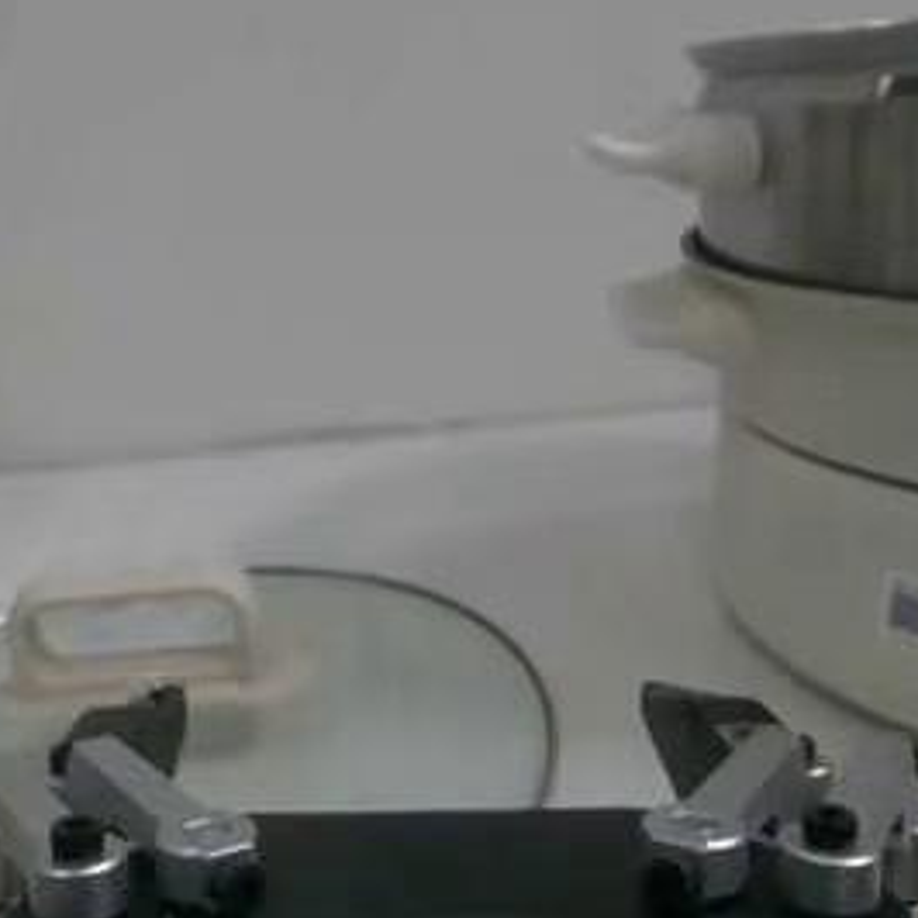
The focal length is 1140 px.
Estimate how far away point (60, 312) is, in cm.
72.3
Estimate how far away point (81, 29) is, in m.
0.67
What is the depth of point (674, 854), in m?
0.15
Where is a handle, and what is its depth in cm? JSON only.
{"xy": [698, 146], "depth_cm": 36.5}
